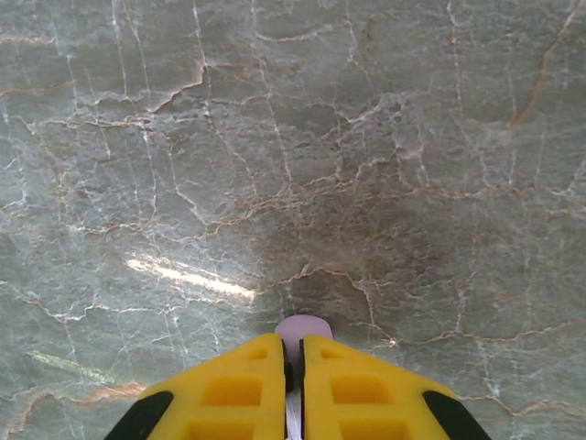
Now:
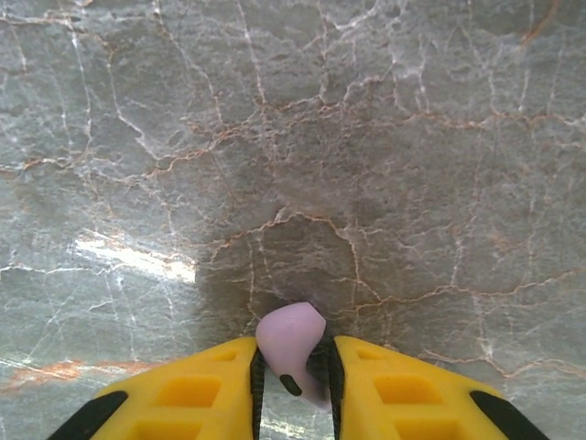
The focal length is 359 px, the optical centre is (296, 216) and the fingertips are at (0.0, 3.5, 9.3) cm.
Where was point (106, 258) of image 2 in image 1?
[165, 301]
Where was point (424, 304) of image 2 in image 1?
[432, 347]
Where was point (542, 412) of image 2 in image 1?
out of view
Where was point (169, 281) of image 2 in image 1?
[215, 321]
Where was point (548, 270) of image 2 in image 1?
[547, 320]
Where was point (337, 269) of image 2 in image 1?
[354, 315]
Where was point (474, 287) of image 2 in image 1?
[478, 333]
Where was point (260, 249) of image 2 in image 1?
[289, 297]
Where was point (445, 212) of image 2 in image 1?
[447, 268]
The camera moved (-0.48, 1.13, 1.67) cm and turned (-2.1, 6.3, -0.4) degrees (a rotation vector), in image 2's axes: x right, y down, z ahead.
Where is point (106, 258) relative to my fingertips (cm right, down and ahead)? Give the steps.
In image 1: (165, 301)
Lens distortion: small
With the camera's turn undone = (165, 301) rotated by (2.1, -6.3, 0.4) degrees = (119, 290)
Disparity in y = 290 - 258 = 32 px
Pixels from centre = 290 - 216 = 74 px
Depth = (focal length * move down - pixels from centre * move ahead) / disparity = (359 * 1.13 - 74 * 1.67) / 32 = (405.67 - 123.58) / 32 = 282.09 / 32 = 8.8 cm
Right of the camera = (x - centre x) * depth / focal length = (106 - 296) * 8.8 / 359 = -4.7 cm
Down from the camera = (y - centre y) * depth / focal length = (258 - 216) * 8.8 / 359 = 1.0 cm
Offset = (right, down, depth) - fingertips = (-4.7, 1.0, 8.8) - (0.0, 3.5, 9.3) = (-4.7, -2.5, -0.5) cm
Between the fingers? no
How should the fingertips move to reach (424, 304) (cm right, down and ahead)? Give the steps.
In image 1: (432, 347)
Lens distortion: small
With the camera's turn undone = (432, 347) rotated by (2.1, -6.3, 0.4) degrees = (386, 329)
Disparity in x = 386 - 424 = -38 px
Pixels from centre = 386 - 296 = 90 px
Depth = (focal length * move right - pixels from centre * move ahead) / disparity = (359 * (-0.48) - 90 * 1.67) / (-38) = (-172.32 - 150.3) / (-38) = -322.62 / (-38) = 8.5 cm
Right of the camera = (x - centre x) * depth / focal length = (424 - 296) * 8.5 / 359 = 3.0 cm
Down from the camera = (y - centre y) * depth / focal length = (304 - 216) * 8.5 / 359 = 2.1 cm
Offset = (right, down, depth) - fingertips = (3.0, 2.1, 8.5) - (0.0, 3.5, 9.3) = (3.0, -1.4, -0.8) cm
Between the fingers? maybe
